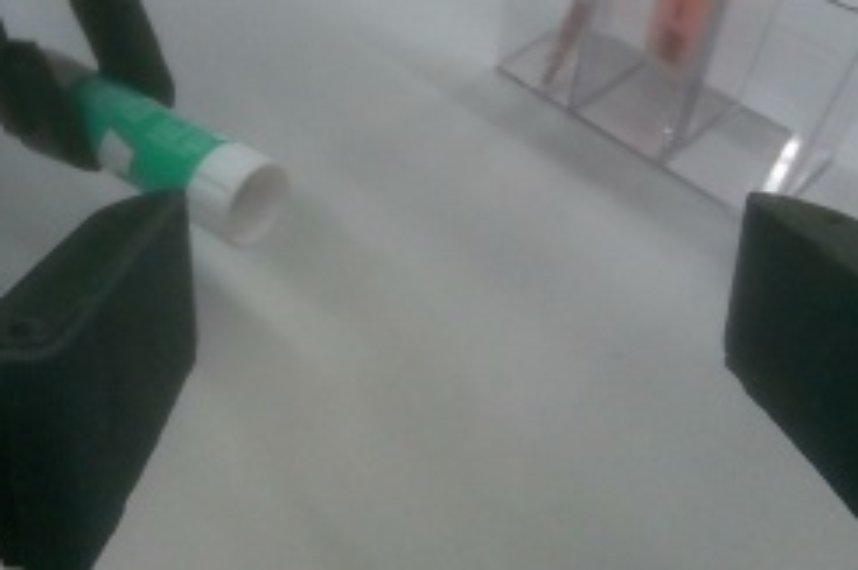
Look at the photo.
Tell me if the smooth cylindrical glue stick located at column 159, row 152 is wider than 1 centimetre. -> yes
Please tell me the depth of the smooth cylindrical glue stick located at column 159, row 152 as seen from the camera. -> 20.3 centimetres
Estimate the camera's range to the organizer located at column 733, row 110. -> 24.6 centimetres
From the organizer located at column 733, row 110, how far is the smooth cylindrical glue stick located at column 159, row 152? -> 17.9 centimetres
